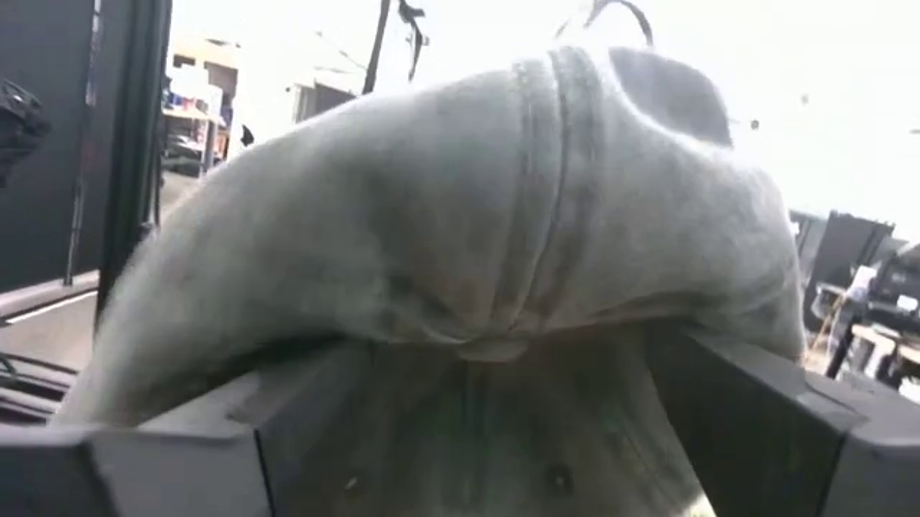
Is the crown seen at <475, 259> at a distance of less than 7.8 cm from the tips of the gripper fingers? yep
